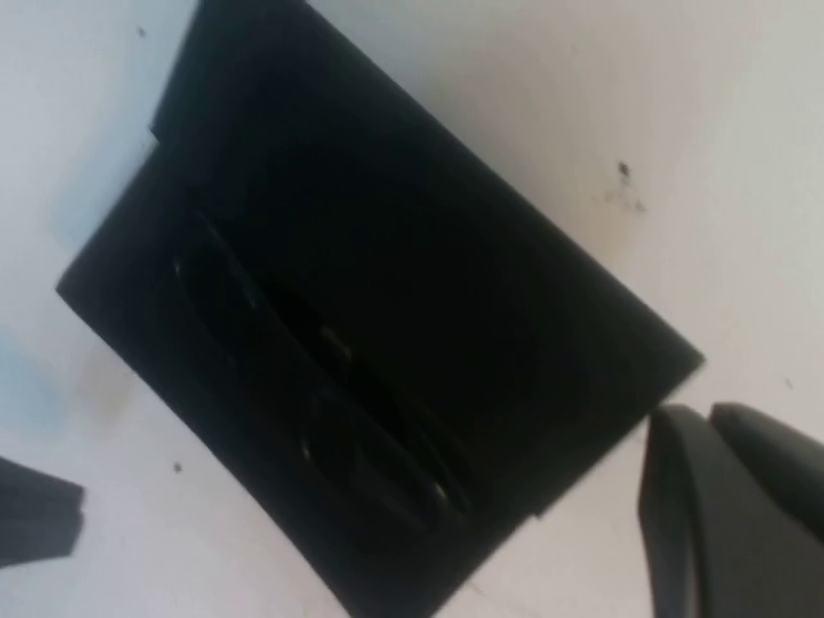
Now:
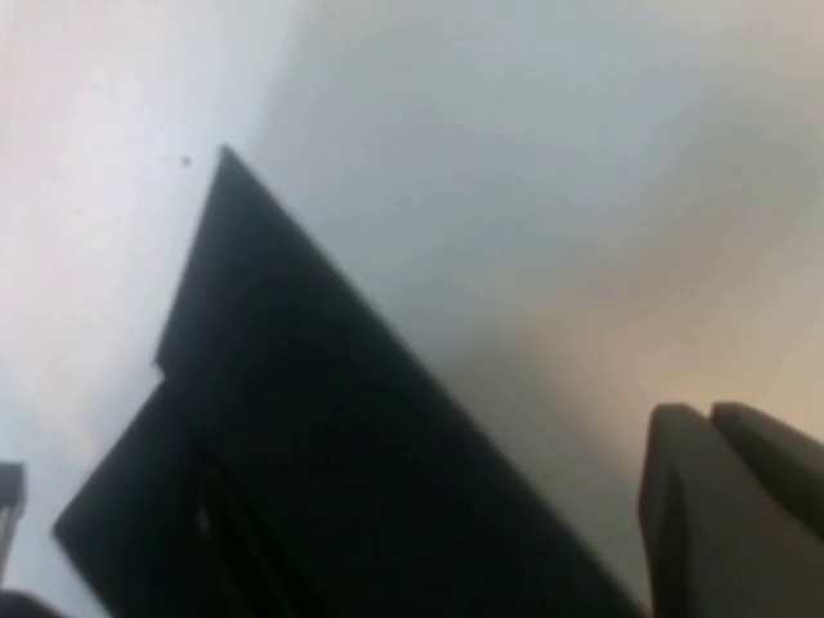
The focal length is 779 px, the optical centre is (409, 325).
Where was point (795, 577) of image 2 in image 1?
on the gripper
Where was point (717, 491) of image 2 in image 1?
on the gripper
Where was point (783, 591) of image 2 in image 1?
on the gripper
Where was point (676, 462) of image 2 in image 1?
on the gripper
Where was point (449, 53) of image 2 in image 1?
out of view
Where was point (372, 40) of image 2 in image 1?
out of view
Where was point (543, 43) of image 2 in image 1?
out of view
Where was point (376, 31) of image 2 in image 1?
out of view
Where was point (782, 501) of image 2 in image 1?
on the gripper
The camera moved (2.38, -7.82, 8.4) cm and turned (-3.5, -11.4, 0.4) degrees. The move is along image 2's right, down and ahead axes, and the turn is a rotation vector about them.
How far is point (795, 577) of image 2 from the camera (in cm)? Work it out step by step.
Same point in image 1: it moves with the camera, so can't triangulate
Depth ≈ 7.2 cm
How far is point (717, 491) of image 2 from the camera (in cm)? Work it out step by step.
Same point in image 1: it moves with the camera, so can't triangulate
Depth ≈ 9.0 cm
